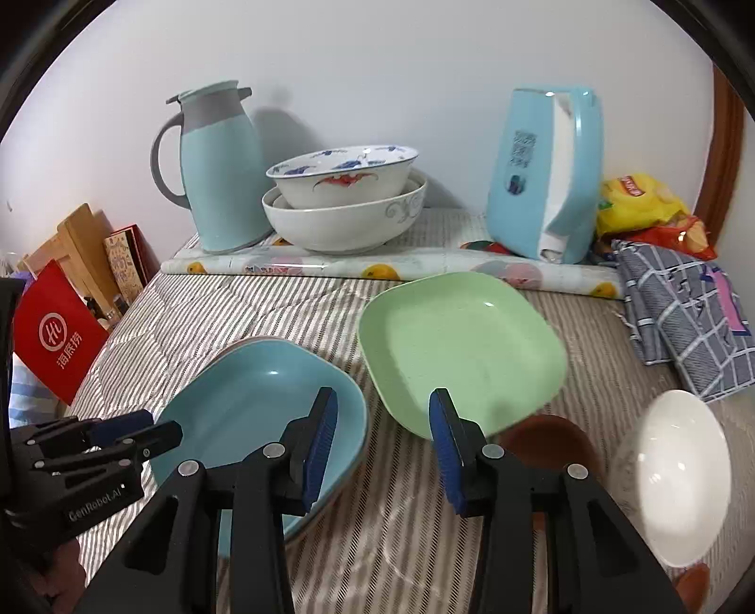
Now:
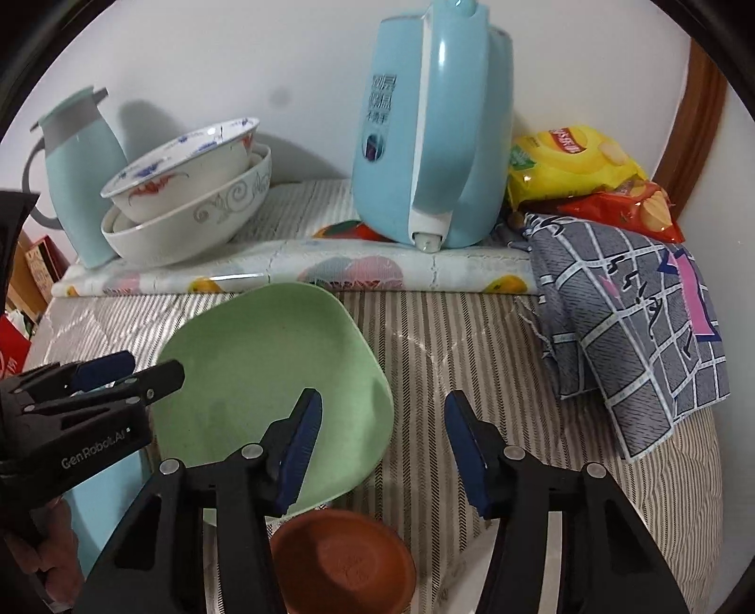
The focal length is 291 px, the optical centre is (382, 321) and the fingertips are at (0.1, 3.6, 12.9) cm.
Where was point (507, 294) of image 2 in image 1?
[602, 298]
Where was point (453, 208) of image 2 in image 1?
[571, 233]
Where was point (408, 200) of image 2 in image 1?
[540, 226]
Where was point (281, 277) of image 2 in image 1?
[456, 269]
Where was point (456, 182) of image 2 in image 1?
[583, 213]
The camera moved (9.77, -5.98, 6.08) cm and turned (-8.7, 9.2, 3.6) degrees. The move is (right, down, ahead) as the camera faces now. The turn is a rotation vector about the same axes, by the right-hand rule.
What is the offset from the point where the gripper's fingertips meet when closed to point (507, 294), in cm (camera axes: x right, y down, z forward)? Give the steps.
Match in image 1: (602, 298)
Lens distortion: too large to triangulate
Depth by eye ≈ 23.0 cm
Right of the camera ≈ 10.5 cm
Down from the camera ≈ -2.3 cm
From the fingertips = (right, down, depth) - fingertips = (10.5, -2.3, 23.0) - (0.1, 3.6, 12.9) = (10.4, -5.9, 10.1) cm
Would closing now pinch that exact spot? no
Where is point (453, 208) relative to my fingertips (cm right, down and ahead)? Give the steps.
Match in image 1: (571, 233)
Lens distortion: too large to triangulate
Depth by eye ≈ 19.3 cm
Right of the camera ≈ 5.0 cm
Down from the camera ≈ -8.1 cm
From the fingertips = (right, down, depth) - fingertips = (5.0, -8.1, 19.3) - (0.1, 3.6, 12.9) = (4.9, -11.7, 6.4) cm
Would closing now pinch that exact spot? no
